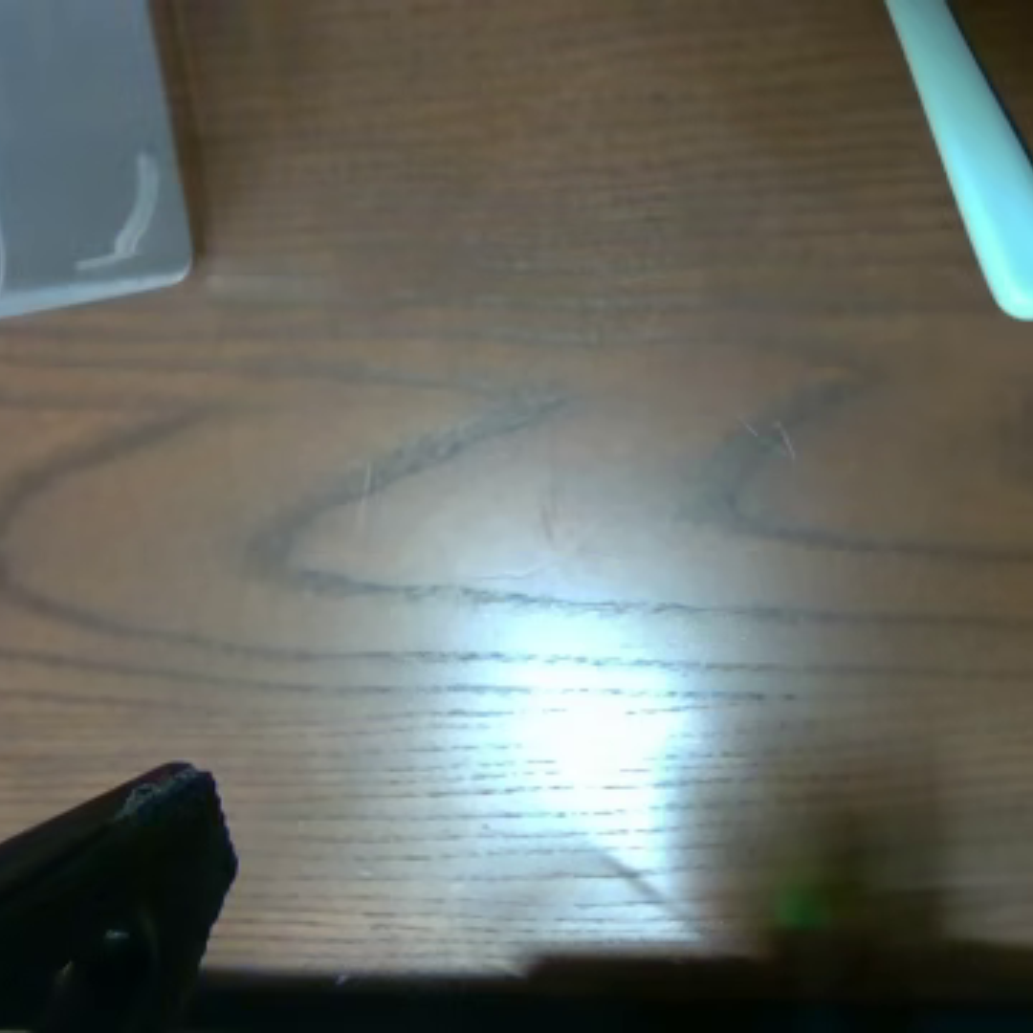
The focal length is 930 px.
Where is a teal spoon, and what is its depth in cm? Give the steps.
Location: (1005, 210)
Edges: (946, 168), (1018, 138)
Size in pixels = √((1018 - 946)² + (168 - 138)²) = 78 px
True size ≈ 1.9 cm
Depth = focal length · true size / size in pixels = 930 · 1.9 / 78 = 22.7 cm
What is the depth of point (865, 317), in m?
0.252
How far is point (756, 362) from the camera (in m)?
0.258
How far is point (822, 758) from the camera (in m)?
0.287
